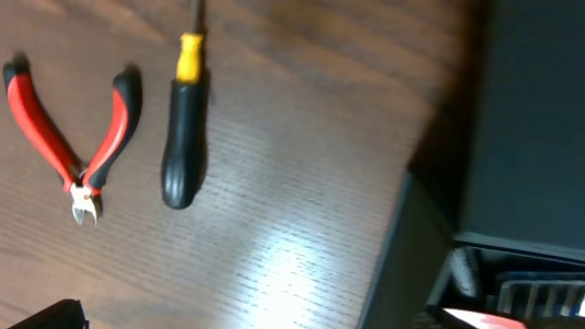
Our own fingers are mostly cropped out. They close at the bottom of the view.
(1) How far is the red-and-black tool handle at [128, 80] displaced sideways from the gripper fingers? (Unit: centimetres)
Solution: To line the gripper up with the red-and-black tool handle at [128, 80], it needs to move 6.9cm left.
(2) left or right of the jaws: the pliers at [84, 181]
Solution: In this image, the pliers at [84, 181] sits on the gripper's left.
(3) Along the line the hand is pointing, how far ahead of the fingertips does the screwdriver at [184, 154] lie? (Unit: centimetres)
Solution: The axial distance from the jaws to the screwdriver at [184, 154] is 12.3cm.
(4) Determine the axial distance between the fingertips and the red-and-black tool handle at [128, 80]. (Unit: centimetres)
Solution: The fingertips would draw even with the red-and-black tool handle at [128, 80] after a forward move of 13.9cm.
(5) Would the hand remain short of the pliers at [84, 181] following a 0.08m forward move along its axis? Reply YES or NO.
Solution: YES
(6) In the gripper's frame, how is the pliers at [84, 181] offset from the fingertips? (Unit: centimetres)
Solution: Using the gripper's own axes, the move from the fingertips to the pliers at [84, 181] is 10.8cm left, 2.0cm down and 14.1cm forward.
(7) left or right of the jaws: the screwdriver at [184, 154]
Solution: In this image, the screwdriver at [184, 154] sits on the gripper's left.
